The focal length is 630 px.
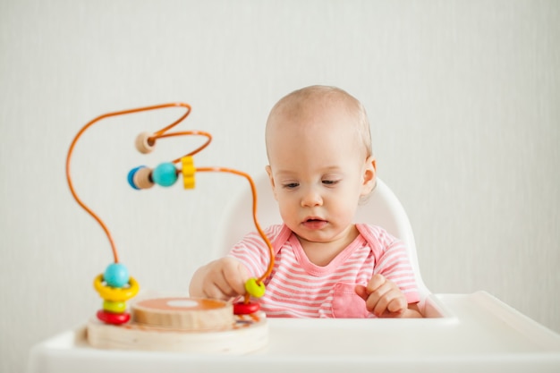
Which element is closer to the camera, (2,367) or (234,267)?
(234,267)

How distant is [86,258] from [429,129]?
4.20 ft

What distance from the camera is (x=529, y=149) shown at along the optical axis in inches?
82.9

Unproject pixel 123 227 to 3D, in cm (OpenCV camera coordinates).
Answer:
(-55, 14, 222)

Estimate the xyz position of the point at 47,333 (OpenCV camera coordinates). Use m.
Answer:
(-0.82, 0.52, 2.24)

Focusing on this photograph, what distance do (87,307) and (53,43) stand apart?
3.13 feet

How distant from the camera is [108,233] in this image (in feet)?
2.03

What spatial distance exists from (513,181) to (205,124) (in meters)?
1.06

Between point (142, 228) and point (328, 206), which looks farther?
point (142, 228)

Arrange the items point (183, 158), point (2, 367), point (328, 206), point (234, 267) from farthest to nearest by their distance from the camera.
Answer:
point (2, 367) > point (328, 206) > point (234, 267) > point (183, 158)

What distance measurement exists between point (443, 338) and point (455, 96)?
1.58m

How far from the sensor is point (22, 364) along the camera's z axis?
2.07m

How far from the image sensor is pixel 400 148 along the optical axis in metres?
2.12

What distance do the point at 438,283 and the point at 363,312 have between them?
1.34 meters

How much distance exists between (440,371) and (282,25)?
1803 mm

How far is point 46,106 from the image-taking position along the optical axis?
225 cm

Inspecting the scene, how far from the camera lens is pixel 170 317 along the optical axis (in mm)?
563

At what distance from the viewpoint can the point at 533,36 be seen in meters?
2.09

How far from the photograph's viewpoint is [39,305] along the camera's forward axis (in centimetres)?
230

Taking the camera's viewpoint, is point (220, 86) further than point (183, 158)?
Yes

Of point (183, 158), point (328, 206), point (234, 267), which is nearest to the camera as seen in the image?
point (183, 158)

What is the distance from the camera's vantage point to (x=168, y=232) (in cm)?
221

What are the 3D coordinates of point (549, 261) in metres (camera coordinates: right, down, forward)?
(0.91, 0.25, 2.13)
